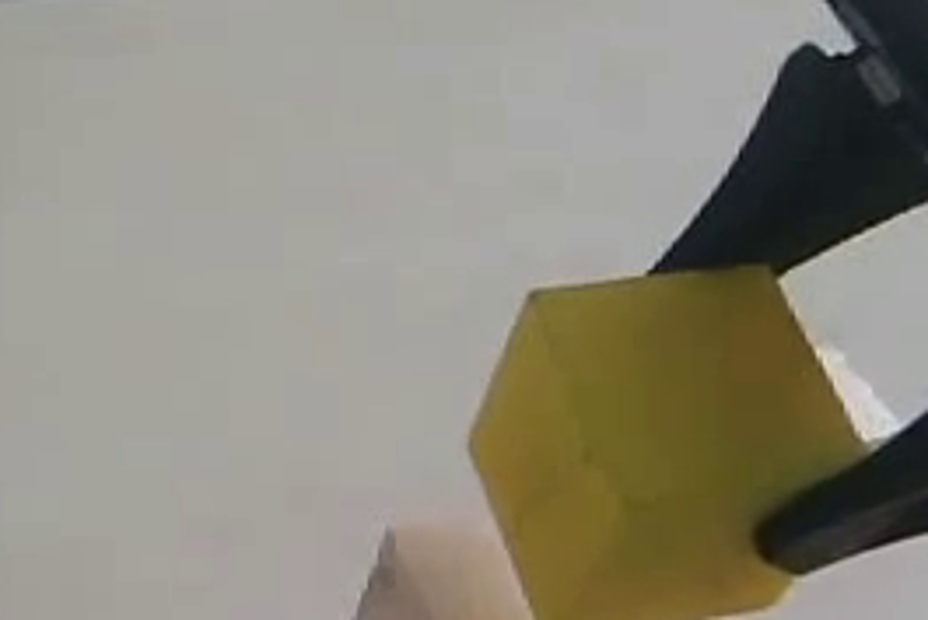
Prompt: If the yellow cube at pixel (660, 408) is the target, which direction of camera turn would worsen the aim, left or right?
Response: left

Prompt: Tapping the yellow cube at pixel (660, 408) on its right edge sends it which way, toward the centre or away from the centre of the image?
Response: toward the centre

